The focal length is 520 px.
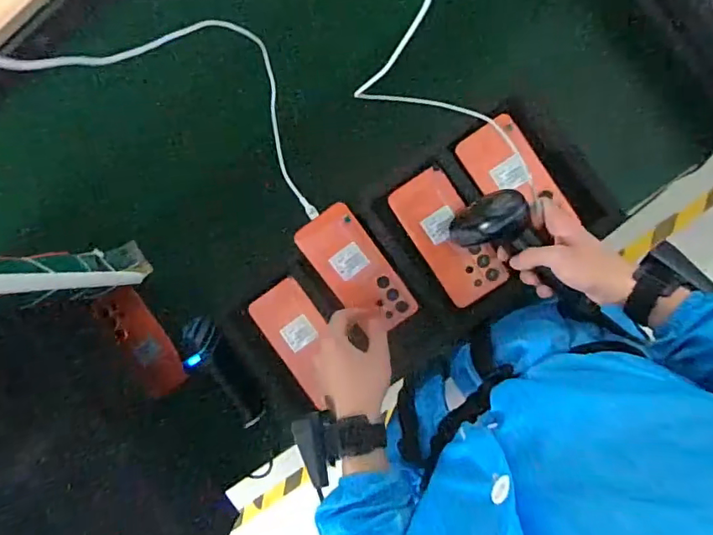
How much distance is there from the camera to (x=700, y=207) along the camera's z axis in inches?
57.32

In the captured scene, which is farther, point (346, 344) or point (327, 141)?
point (327, 141)

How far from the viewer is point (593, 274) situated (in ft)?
1.669

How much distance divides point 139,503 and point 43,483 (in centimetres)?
10.6

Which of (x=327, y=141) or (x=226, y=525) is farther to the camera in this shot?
(x=226, y=525)

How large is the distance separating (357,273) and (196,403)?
29.0 centimetres

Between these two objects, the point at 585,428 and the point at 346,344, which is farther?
the point at 346,344

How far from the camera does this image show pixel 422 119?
653 mm

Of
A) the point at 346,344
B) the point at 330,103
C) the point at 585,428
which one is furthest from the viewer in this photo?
the point at 330,103

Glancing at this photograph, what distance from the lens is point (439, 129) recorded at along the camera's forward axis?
65.2 cm

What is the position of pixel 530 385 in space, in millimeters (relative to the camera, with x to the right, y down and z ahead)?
(142, 96, 424)

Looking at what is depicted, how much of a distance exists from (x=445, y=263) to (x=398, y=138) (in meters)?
0.171

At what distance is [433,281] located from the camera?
686 mm

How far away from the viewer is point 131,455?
59.5 centimetres

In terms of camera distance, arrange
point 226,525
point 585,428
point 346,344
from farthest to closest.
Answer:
point 226,525, point 346,344, point 585,428

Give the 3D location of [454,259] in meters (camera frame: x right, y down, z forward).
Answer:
(0.126, -0.010, 0.670)

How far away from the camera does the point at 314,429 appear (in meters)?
0.526

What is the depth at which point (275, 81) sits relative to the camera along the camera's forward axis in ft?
2.065

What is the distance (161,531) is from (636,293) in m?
0.568

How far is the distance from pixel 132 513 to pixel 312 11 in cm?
59.5

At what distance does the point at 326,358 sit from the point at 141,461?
0.260m

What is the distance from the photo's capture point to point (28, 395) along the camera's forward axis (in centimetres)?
55.8

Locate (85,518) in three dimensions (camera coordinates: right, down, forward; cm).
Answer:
(-27.6, 25.6, 52.9)
